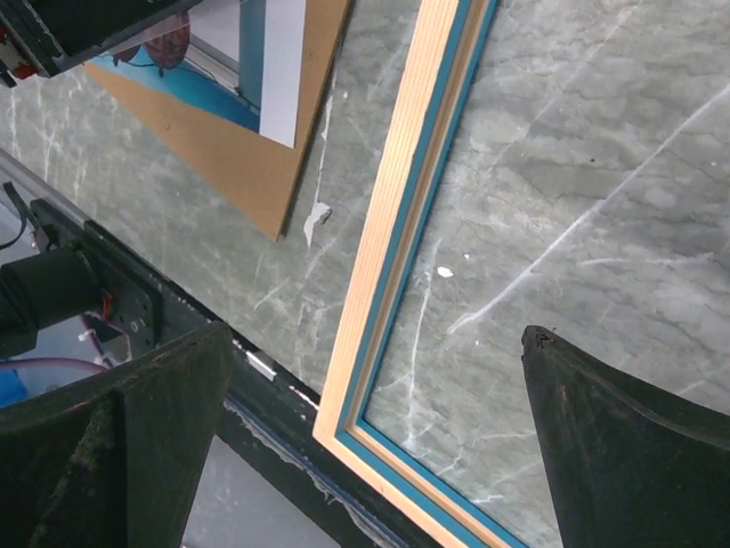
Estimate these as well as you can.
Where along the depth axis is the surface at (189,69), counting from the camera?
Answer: 29.5 centimeters.
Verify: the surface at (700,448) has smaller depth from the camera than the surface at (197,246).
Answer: Yep.
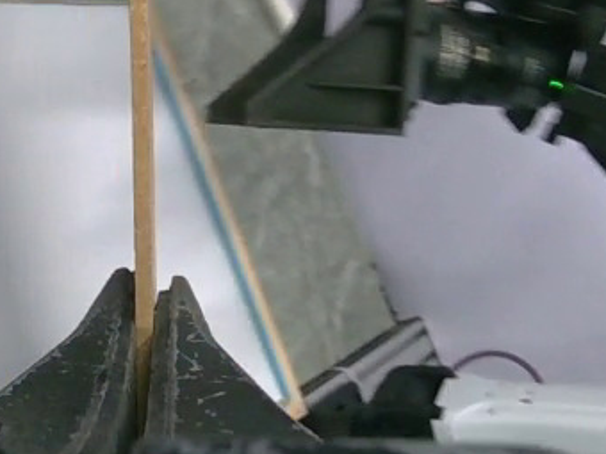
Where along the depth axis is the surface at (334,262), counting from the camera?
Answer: 87.5 centimeters.
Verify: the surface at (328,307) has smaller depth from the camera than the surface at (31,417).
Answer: Nope.
